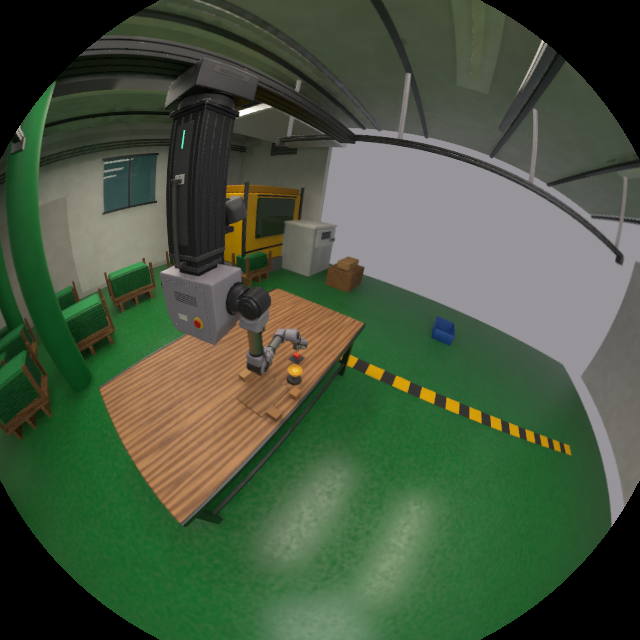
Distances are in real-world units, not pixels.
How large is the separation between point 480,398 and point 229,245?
18.268ft

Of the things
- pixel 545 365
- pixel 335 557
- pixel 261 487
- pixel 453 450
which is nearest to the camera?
pixel 335 557

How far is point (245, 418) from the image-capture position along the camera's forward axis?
116.0cm

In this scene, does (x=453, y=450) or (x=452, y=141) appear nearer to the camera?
(x=453, y=450)

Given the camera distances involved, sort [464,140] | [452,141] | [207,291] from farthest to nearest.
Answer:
[452,141], [464,140], [207,291]

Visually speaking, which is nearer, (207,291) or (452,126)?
(207,291)

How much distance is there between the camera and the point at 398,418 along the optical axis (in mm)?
2158

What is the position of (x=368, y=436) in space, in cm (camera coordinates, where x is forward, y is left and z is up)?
(194.2, -49.4, -118.8)

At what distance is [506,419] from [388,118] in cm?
606.9

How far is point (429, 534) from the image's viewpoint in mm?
1015

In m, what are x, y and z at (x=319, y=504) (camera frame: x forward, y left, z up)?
(1.310, 0.004, -1.508)

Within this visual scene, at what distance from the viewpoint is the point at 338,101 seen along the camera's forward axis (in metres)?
2.619

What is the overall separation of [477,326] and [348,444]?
15.261ft

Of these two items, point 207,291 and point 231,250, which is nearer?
point 207,291

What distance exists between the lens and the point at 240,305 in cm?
69.6

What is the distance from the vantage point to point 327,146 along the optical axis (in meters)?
4.067

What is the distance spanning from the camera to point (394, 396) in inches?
95.91

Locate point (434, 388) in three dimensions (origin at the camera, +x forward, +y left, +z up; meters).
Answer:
(2.598, -1.587, -0.950)

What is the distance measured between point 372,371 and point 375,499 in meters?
1.658

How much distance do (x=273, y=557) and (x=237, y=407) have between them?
1.258m

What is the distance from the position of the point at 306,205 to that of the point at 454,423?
5.898 m

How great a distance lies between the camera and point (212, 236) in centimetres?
61.4

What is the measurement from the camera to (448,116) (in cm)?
211.0
